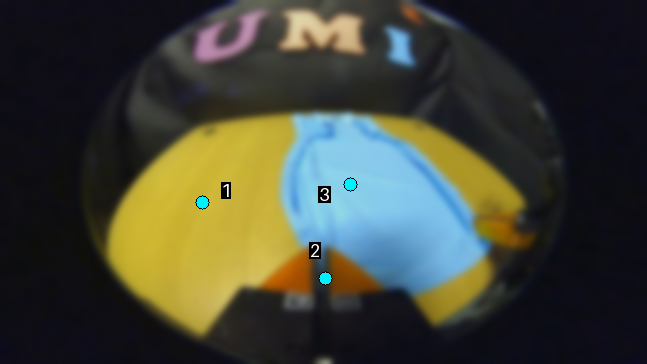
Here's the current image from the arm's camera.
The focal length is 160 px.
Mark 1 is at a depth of 18.5 cm.
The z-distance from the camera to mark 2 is 8.9 cm.
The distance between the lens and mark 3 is 23.2 cm.
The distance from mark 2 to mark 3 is 16.4 cm.
